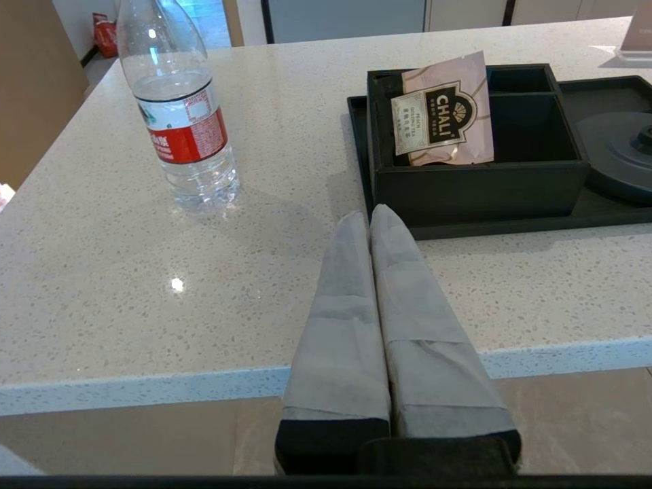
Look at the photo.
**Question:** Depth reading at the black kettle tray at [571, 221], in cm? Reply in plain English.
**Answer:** 36.3 cm from the camera.

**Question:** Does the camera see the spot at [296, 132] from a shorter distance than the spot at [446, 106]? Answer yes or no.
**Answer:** no

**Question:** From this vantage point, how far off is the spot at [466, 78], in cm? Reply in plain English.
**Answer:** 34.9 cm from the camera.

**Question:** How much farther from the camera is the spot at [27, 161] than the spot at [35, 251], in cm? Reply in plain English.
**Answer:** Just about 157.5 cm.

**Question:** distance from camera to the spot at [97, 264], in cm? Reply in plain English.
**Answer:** The depth is 37.7 cm.

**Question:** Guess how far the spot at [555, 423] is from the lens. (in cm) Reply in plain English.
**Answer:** 115.1 cm from the camera.

